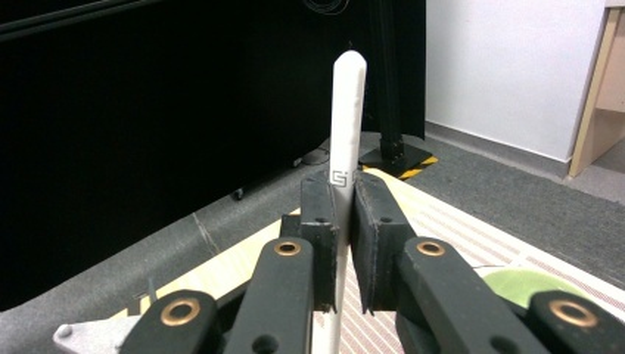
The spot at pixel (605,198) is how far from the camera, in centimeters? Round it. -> 122 centimeters or so.
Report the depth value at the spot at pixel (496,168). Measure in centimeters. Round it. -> Roughly 150 centimeters from the viewpoint.
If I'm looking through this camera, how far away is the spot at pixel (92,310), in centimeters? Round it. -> Depth: 134 centimeters.
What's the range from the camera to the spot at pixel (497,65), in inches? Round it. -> 55 inches from the camera.
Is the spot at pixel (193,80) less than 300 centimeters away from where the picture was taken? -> Yes
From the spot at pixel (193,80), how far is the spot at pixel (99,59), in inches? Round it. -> Best guess: 13 inches.
